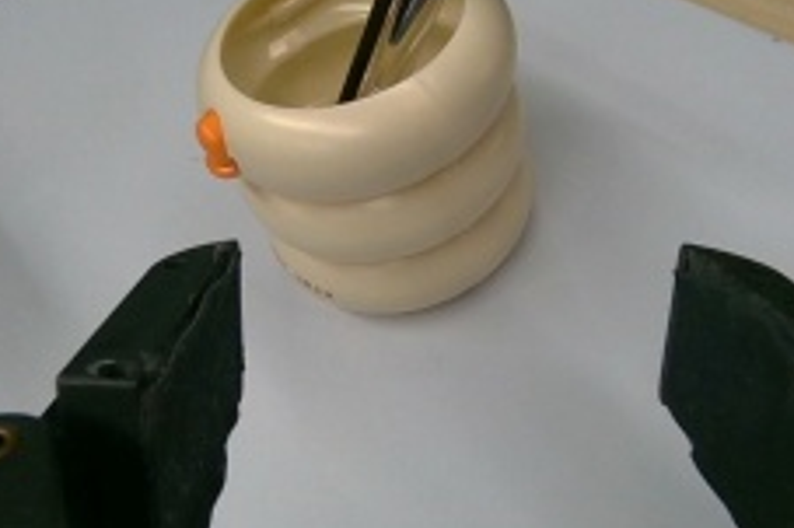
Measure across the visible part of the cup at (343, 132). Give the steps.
Actual size ≈ 10.0 cm
Edge pixels: (205, 149), (522, 112)
Size in pixels = √((522 − 205)² + (149 − 112)²) = 319 px
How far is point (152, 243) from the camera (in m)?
0.337
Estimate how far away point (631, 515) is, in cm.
22.4
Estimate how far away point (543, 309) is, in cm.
27.1
